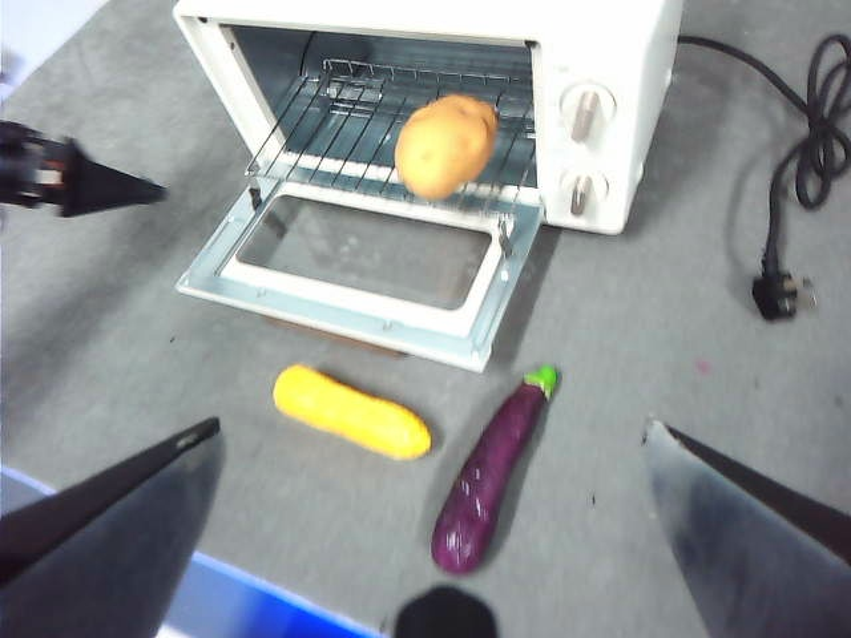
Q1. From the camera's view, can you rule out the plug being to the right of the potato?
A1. No.

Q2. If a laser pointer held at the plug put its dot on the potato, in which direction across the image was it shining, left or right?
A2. Left.

